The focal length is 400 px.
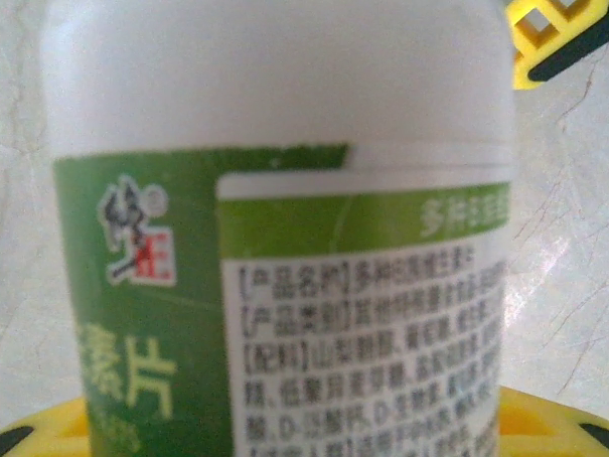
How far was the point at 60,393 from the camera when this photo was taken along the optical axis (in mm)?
155

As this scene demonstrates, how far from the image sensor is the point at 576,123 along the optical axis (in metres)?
0.175

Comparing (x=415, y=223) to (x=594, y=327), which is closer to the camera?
(x=415, y=223)

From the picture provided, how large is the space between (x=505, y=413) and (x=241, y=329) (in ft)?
0.171

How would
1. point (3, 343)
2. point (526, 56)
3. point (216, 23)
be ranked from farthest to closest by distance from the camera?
point (3, 343) → point (526, 56) → point (216, 23)

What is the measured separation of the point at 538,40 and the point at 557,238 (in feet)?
0.298

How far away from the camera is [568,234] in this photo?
17.3 cm

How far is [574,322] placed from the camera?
6.77 inches

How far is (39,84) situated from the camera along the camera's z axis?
0.520 ft

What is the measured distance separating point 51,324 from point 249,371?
0.149 m

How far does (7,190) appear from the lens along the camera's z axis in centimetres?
15.6

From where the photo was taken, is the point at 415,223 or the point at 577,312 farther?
the point at 577,312

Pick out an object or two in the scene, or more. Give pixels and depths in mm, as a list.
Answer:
- bottle (278, 113): 43 mm

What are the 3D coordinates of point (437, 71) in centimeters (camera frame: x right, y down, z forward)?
(1.6, -1.9, 4.7)

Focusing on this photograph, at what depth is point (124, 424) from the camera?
0.048 metres

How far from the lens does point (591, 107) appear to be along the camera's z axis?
17.6cm

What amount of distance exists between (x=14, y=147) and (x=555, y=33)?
195mm

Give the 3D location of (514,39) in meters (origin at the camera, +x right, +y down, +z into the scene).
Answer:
(0.064, -0.057, 0.120)
